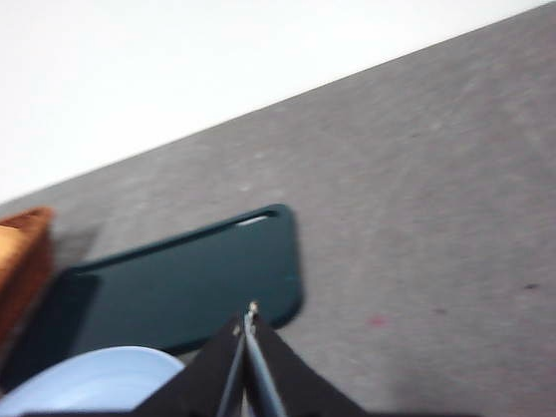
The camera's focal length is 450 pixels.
[request] What is the fingertip distance to the plate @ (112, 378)? Roughly is fine. Don't use digits.
[reply] Twenty-one centimetres.
